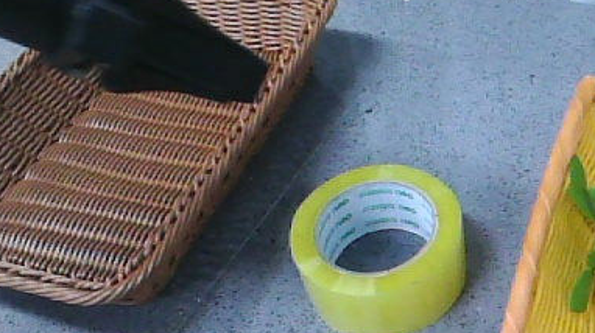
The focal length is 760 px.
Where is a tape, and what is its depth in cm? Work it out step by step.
Position in the image: (394, 302)
Endpoints: (292, 251), (464, 251)
Span in pixels = 464 - 292 = 172 px
Real span ~ 10.8 cm
Depth = focal length * real span / span in pixels = 760 * 10.8 / 172 = 47.7 cm
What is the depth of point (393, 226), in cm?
54.0
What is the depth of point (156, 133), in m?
0.624
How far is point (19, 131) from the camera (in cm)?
61.2
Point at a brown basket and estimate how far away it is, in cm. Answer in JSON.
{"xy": [69, 190], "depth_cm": 59.5}
